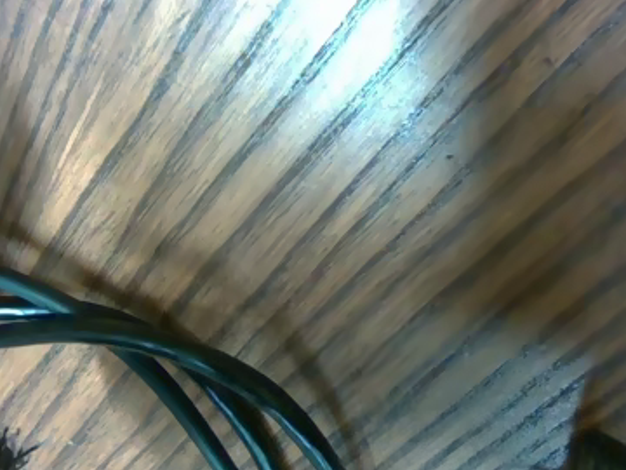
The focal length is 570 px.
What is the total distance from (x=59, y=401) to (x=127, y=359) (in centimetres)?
2.9

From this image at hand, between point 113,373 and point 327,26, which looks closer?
point 327,26

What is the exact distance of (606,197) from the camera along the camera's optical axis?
80mm

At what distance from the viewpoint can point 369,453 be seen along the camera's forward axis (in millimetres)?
108

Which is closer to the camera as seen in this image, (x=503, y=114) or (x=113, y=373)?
(x=503, y=114)

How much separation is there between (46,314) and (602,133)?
3.98 inches

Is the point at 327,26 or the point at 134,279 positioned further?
the point at 134,279

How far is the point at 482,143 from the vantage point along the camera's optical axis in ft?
0.270

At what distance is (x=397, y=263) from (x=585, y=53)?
40 millimetres

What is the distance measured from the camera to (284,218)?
95 mm

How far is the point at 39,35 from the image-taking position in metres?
0.096

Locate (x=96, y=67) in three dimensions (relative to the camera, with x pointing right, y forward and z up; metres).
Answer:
(-0.036, 0.095, 0.028)

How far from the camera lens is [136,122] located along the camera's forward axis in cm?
9.6

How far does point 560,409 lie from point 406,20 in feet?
0.219

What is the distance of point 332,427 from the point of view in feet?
0.354

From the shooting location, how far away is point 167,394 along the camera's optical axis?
112 mm

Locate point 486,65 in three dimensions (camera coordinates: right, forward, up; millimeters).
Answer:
(24, 79, 23)

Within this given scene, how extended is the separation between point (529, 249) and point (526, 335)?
15 mm

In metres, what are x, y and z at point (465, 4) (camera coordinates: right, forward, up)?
(0.020, 0.077, 0.031)

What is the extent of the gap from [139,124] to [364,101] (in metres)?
0.039

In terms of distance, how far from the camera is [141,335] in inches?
4.12
